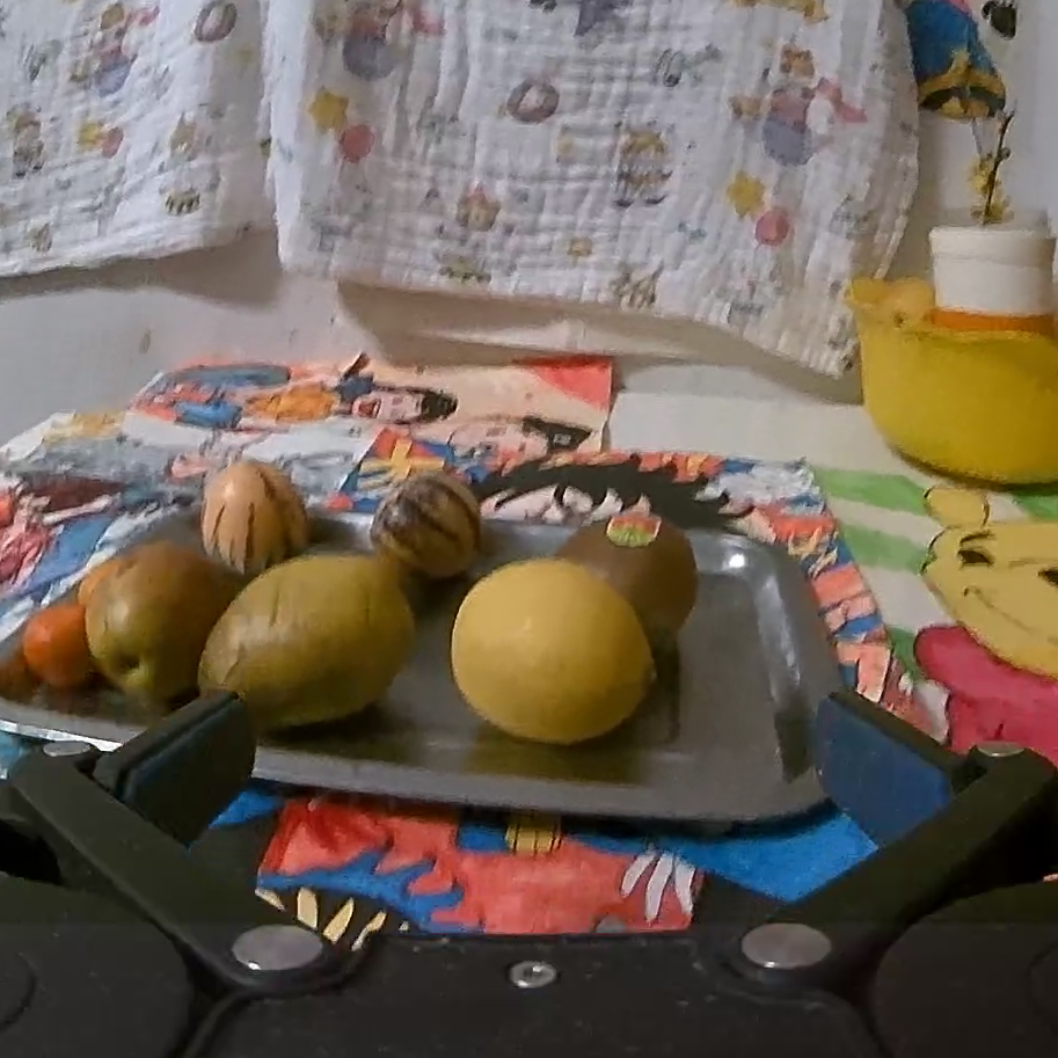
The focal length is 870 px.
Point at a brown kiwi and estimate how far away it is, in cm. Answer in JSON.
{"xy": [641, 569], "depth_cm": 29.4}
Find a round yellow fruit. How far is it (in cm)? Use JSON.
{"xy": [554, 654], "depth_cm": 25.0}
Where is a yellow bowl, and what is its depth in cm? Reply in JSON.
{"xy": [994, 405], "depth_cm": 43.9}
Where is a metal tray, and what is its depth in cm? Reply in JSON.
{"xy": [757, 735], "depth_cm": 26.6}
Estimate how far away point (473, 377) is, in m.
0.665
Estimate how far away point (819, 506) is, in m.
0.437
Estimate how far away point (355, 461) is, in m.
0.514
